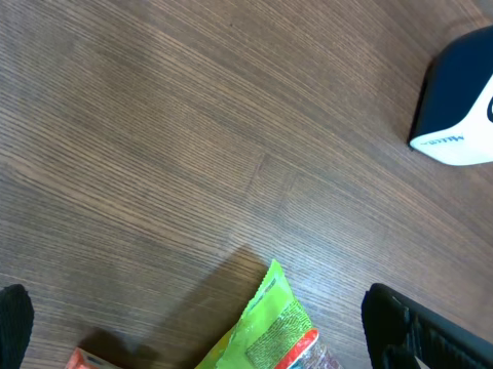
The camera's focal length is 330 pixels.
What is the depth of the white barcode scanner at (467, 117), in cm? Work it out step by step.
True size ≈ 12.6 cm
Edges: (467, 34), (467, 164)
Size in the image = 164 - 34 = 130 px
Distance = focal length * true size / size in the image = 330 * 12.6 / 130 = 32.0 cm
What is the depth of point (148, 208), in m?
0.24
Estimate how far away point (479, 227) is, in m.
0.40
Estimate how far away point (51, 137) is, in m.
0.21
